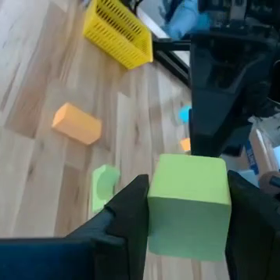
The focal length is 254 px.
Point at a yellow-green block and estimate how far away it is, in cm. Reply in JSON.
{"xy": [188, 205], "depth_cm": 9.0}
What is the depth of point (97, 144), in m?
0.402
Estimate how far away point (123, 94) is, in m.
0.515
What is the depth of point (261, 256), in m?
0.067
